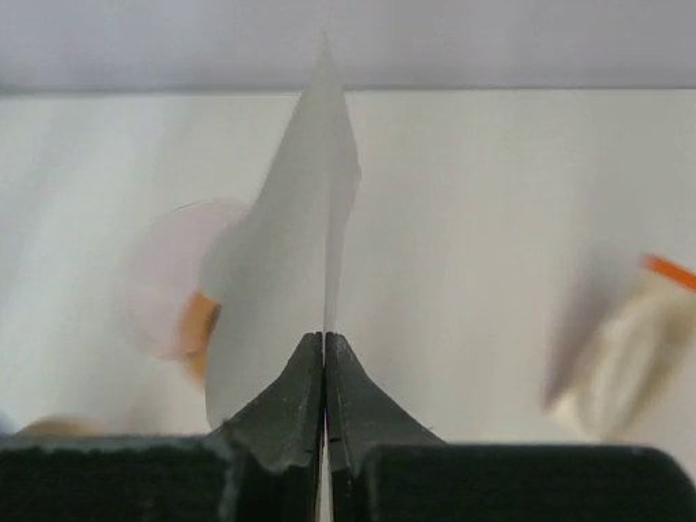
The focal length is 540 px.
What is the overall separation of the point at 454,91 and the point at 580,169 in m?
0.189

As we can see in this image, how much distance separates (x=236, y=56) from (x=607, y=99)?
468 mm

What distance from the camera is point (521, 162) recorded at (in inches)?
24.67

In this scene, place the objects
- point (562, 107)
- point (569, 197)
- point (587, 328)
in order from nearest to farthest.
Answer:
point (587, 328) < point (569, 197) < point (562, 107)

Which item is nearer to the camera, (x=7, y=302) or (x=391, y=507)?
(x=391, y=507)

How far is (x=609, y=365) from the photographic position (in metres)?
0.434

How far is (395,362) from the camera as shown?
1.801 feet

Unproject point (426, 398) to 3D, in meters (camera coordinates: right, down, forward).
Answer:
(0.077, 0.135, 0.527)

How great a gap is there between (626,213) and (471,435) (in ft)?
0.940

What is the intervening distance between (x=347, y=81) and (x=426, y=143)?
0.147 meters

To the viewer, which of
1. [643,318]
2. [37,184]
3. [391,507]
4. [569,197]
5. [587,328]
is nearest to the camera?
[391,507]

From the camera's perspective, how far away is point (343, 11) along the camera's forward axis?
0.624 meters

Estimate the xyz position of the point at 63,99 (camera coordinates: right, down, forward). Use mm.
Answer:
(-456, -259, 847)

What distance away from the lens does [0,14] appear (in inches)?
28.54

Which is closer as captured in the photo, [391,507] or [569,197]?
[391,507]

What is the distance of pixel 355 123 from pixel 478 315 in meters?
0.304

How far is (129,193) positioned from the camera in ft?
2.383

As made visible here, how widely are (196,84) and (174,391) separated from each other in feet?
1.479

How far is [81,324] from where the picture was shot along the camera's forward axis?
2.120 ft

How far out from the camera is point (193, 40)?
0.705m

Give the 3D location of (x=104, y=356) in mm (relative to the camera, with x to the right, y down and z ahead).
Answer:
(-288, 114, 619)

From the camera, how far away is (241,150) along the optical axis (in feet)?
2.367
